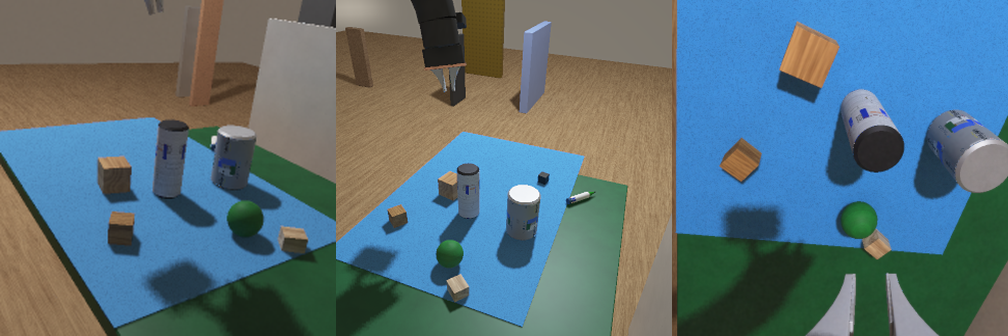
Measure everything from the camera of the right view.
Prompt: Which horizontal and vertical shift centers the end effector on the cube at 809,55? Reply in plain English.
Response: Depth aside, aligning with the cube at 809,55 needs a move of 6.5 centimetres left and 10.6 centimetres up.

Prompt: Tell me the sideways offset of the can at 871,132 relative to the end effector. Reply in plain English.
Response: Relative to the jaws, the side-to-side position of the can at 871,132 is 0.2 centimetres right.

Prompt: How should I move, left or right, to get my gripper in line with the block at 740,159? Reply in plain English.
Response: For alignment with the block at 740,159, the direction of travel is left.

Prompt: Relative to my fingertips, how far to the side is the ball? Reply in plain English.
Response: To line the gripper up with the ball, it needs to move 1.3 centimetres left.

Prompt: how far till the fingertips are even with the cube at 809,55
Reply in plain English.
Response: The approach-axis offset between the TCP and the cube at 809,55 is 23.4 centimetres.

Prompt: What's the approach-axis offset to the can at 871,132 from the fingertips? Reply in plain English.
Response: The along-axis distance from the fingertips to the can at 871,132 works out to 17.5 centimetres.

